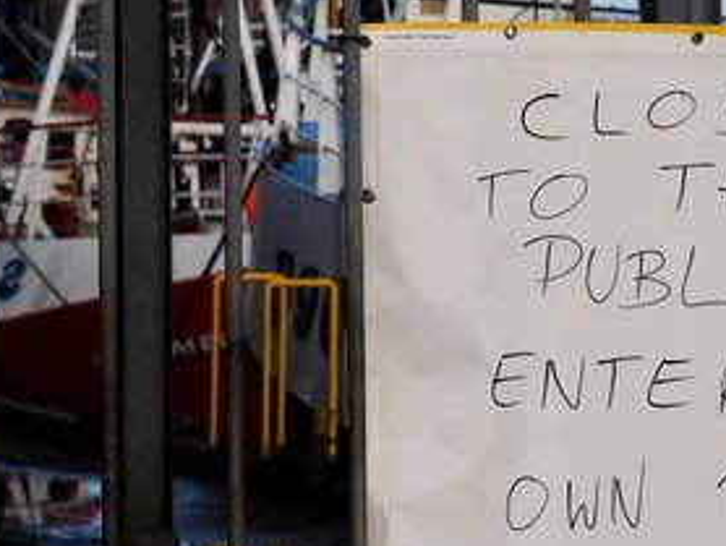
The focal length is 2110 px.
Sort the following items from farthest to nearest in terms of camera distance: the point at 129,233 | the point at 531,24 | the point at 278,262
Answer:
the point at 278,262, the point at 129,233, the point at 531,24

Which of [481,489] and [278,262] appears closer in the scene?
[481,489]

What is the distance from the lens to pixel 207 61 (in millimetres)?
42494

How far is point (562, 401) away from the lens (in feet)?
13.9

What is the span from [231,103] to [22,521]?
10463 mm

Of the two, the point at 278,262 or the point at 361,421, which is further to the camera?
the point at 278,262

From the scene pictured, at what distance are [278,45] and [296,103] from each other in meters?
0.81

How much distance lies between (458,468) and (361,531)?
23 cm

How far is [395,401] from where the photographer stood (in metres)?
4.22

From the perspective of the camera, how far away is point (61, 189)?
28636 millimetres

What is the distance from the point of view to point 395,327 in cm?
421

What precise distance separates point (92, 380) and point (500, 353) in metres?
15.9

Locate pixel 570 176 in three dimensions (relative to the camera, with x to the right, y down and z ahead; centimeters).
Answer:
(42, -19, 422)

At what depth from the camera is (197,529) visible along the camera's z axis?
13.9 metres

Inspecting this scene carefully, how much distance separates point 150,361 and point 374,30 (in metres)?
7.91

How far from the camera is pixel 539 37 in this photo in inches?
165

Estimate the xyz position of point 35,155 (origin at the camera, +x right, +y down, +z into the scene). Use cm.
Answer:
(-354, -127, 2298)

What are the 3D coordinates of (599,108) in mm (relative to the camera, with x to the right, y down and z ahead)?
(476, -331, 4221)

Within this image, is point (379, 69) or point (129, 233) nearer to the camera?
point (379, 69)

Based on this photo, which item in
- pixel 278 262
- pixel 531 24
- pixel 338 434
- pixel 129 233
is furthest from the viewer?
pixel 278 262

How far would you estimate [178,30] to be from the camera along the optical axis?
51.3 metres

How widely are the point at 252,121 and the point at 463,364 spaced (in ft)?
73.3

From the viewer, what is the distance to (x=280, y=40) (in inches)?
831
